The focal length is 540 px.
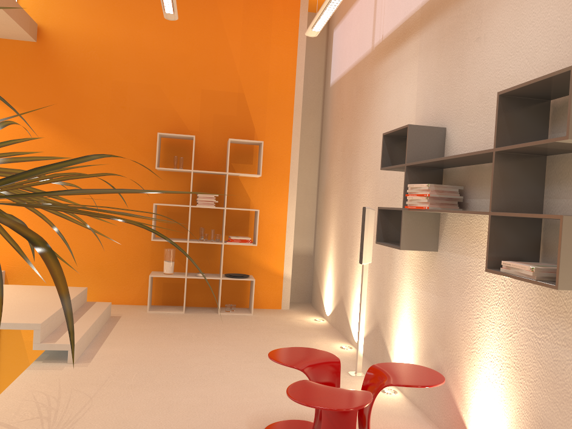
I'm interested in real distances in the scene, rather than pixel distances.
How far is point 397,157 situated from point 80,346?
2.85 meters

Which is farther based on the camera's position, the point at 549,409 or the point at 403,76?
the point at 403,76

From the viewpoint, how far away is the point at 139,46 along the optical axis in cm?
629

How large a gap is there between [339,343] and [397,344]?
4.06 ft

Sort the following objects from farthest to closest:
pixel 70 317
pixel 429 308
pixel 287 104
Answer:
pixel 287 104
pixel 429 308
pixel 70 317

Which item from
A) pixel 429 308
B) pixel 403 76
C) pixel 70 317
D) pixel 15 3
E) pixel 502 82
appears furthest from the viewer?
pixel 15 3

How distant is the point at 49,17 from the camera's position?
6132 mm

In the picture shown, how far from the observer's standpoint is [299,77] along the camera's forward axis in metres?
6.60

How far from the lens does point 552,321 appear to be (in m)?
2.28

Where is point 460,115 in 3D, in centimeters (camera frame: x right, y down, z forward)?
(105, -59, 321)

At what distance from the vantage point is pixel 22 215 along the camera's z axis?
615 cm

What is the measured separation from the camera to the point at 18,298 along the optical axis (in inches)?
192

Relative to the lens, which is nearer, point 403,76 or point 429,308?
point 429,308

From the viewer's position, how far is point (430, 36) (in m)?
3.71

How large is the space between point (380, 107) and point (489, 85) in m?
1.86

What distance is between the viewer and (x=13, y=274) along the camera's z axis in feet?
20.2

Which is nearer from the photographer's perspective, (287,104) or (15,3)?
(15,3)

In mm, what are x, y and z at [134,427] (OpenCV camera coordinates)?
(-844, 1190, 3021)

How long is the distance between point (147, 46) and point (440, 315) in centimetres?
472

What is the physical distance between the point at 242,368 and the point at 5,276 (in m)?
3.47

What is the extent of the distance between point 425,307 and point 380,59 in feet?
7.75

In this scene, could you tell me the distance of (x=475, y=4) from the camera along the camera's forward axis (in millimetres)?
3102

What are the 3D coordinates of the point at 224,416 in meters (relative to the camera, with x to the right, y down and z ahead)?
(-0.37, 1.22, 3.24)
